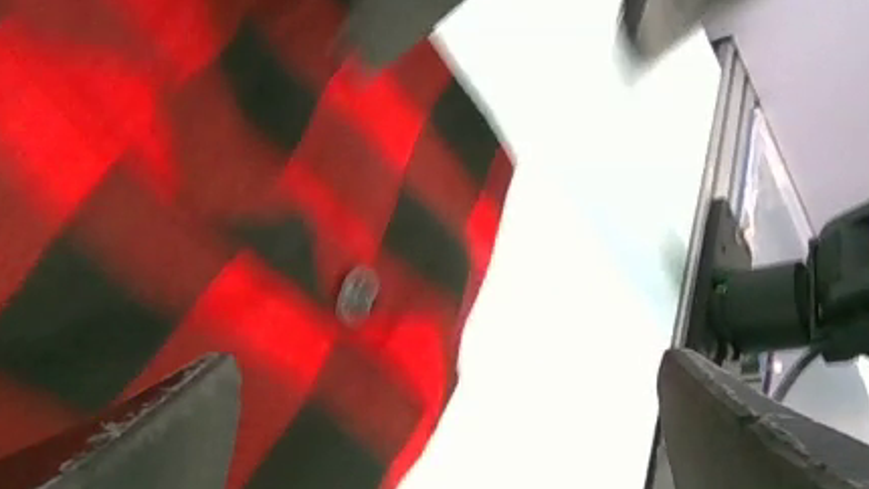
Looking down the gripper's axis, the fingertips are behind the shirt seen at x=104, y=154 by 6.6 cm.
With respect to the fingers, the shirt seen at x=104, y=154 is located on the left.
